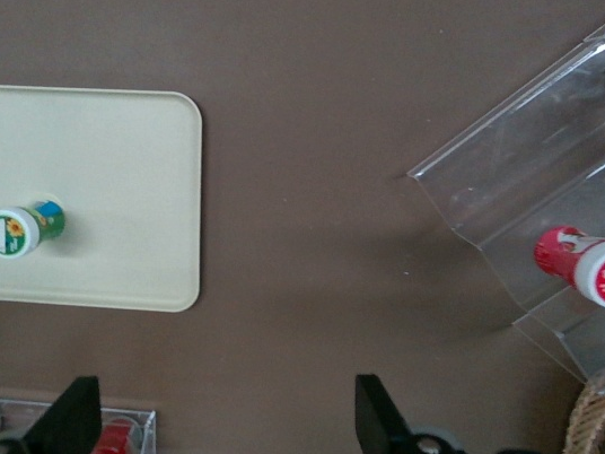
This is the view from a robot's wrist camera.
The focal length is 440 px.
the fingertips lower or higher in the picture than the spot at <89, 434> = higher
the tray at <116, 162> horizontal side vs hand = left
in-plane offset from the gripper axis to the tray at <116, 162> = left 161mm, then up 85mm
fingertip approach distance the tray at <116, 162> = 380mm
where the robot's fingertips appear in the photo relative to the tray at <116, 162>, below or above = below
